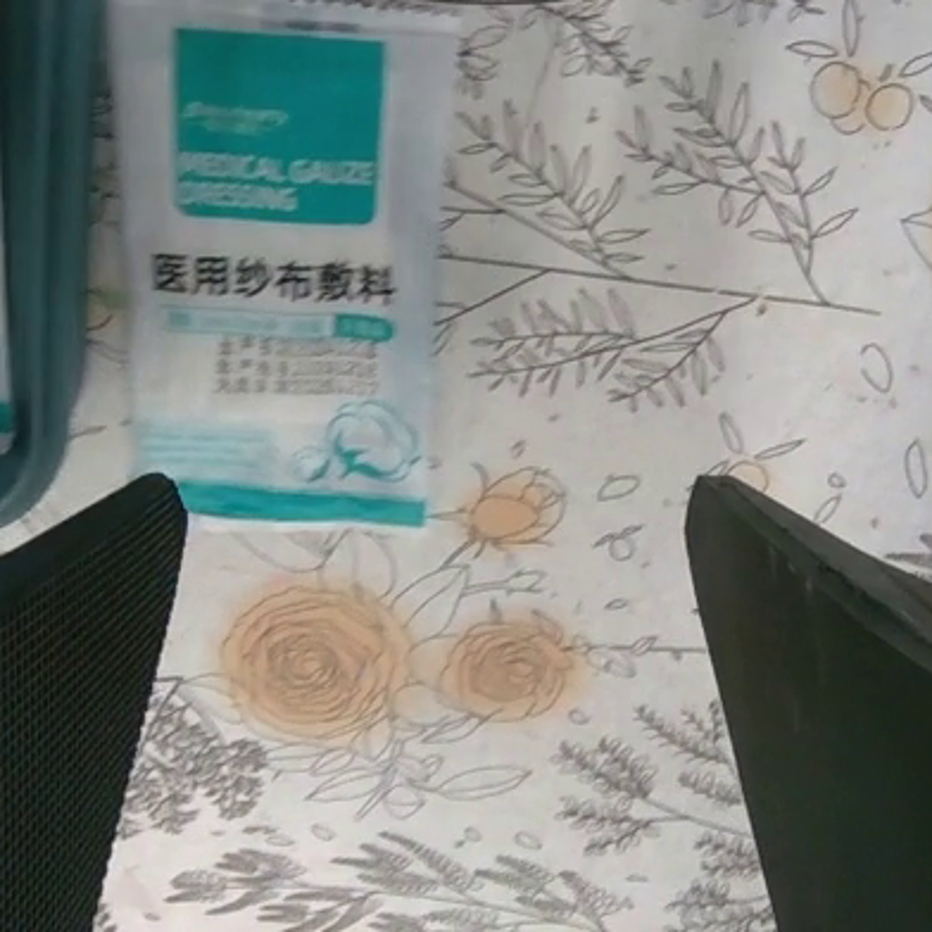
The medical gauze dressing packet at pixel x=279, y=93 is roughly 6 cm across.
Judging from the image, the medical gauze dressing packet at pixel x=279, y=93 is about 10 cm long.
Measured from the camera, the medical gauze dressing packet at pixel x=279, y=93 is 18 cm away.
